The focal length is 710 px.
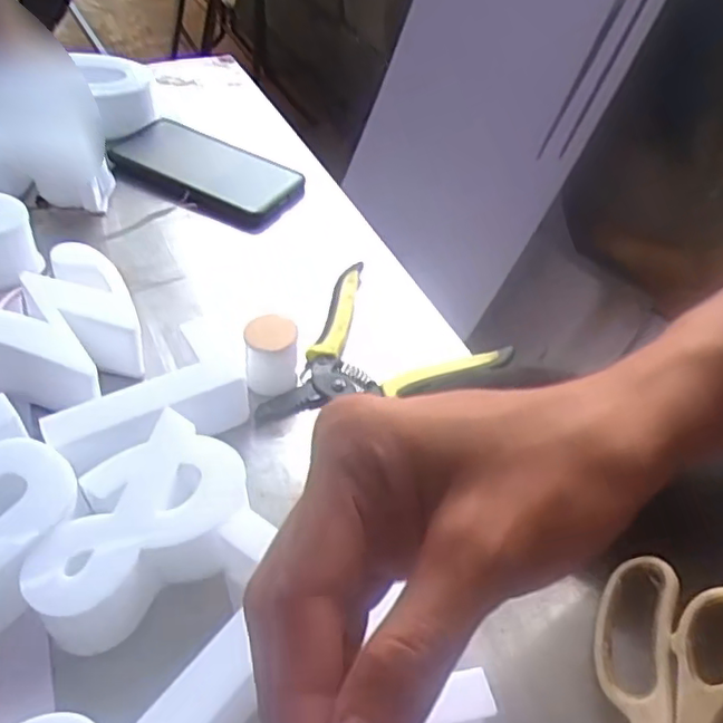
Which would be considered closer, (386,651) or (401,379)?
(386,651)

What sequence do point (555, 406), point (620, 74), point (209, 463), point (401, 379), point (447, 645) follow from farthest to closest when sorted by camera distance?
point (620, 74)
point (401, 379)
point (209, 463)
point (555, 406)
point (447, 645)

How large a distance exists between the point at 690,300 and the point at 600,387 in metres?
0.950

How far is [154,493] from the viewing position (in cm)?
34.5

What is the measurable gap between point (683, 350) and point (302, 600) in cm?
13.3

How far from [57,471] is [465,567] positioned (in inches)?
10.10

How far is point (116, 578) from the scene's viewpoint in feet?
1.037

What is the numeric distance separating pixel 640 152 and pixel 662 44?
0.567ft

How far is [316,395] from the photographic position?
44.6cm

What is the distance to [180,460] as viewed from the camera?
36.0cm

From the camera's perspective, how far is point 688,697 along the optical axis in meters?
0.307

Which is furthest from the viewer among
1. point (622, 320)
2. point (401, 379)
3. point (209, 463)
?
point (622, 320)

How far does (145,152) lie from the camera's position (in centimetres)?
63.7

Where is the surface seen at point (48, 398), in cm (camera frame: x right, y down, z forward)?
(-18.4, 2.2, 41.7)

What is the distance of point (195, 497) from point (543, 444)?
0.217m

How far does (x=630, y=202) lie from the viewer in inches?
45.68

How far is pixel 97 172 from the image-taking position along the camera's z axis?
60.1cm

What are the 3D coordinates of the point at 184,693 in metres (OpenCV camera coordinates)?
(-0.071, 0.133, 0.285)

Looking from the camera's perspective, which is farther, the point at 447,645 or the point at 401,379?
the point at 401,379

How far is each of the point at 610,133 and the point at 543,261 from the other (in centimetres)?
23.1

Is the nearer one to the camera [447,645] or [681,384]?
[447,645]

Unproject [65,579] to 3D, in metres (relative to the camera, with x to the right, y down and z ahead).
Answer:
(-0.130, 0.096, 0.313)

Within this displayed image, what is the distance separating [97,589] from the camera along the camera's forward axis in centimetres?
31.1
